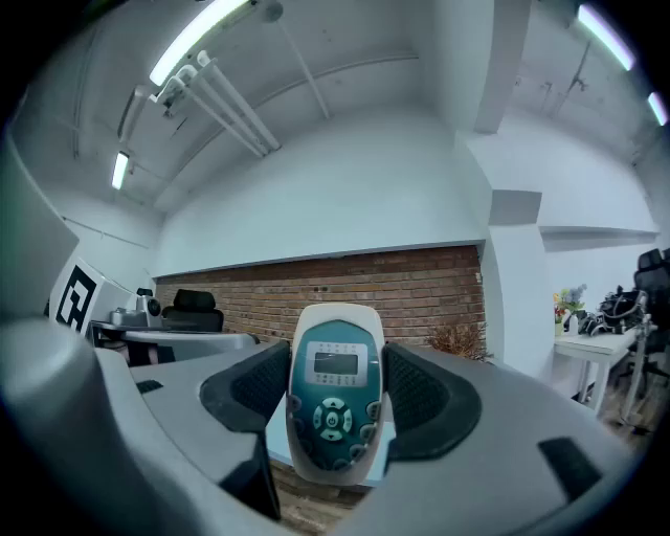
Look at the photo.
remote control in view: yes
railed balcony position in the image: no railed balcony visible
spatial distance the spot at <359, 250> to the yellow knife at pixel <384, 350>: yellow knife not found
